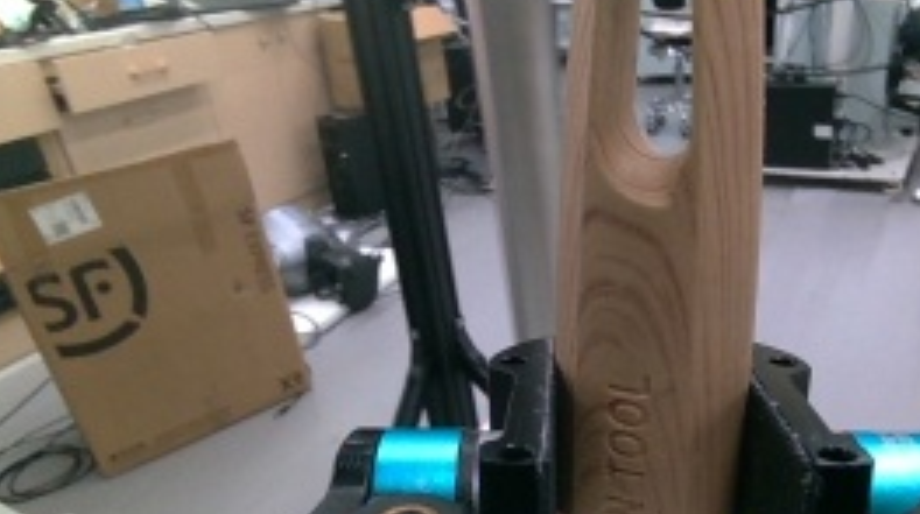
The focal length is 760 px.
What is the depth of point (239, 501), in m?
1.647
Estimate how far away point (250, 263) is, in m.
1.797
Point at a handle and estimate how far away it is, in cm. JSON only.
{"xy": [655, 284], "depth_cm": 8.6}
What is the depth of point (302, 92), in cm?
308.8
